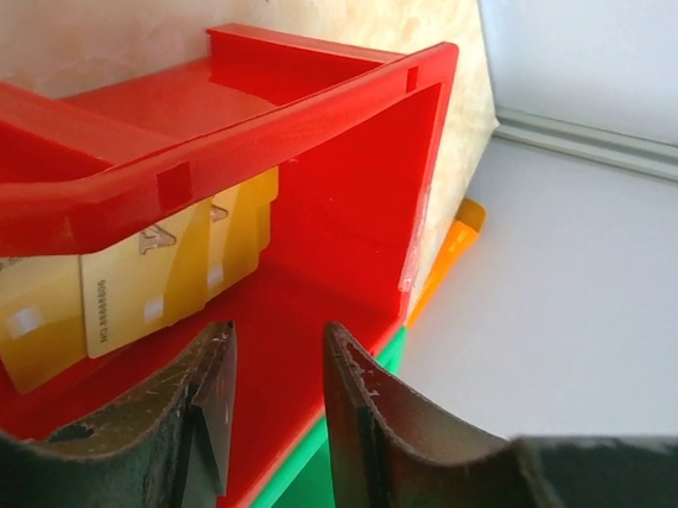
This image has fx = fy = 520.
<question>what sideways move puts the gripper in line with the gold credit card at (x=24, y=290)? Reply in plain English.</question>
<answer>2.9 in to the left, more or less.</answer>
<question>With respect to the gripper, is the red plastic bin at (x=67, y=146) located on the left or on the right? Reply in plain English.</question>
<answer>Left, no doubt.</answer>
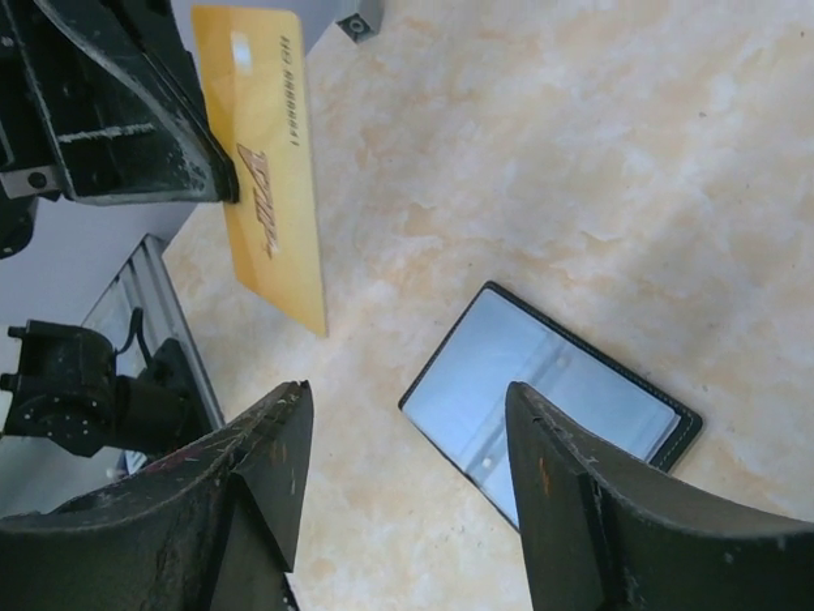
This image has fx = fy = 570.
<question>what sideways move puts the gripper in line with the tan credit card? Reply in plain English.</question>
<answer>1.5 in to the left, more or less.</answer>
